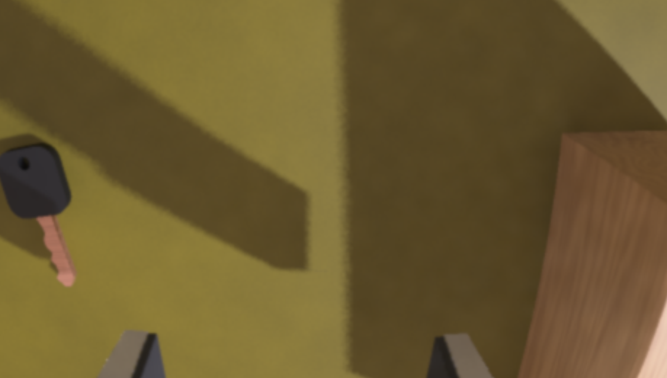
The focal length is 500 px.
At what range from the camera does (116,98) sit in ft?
0.381

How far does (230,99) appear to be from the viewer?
0.388ft

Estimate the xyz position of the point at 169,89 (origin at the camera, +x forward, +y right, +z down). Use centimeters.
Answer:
(11.6, -4.0, -2.4)

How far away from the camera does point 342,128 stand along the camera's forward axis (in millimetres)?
123

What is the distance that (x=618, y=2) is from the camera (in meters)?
0.114

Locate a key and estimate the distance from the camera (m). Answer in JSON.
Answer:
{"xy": [39, 196], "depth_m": 0.121}

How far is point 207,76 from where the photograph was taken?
0.116 m

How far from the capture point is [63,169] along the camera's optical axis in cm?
12.2

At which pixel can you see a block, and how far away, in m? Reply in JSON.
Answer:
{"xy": [644, 308], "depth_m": 0.090}

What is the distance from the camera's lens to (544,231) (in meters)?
0.138

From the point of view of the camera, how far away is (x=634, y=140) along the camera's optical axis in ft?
0.390
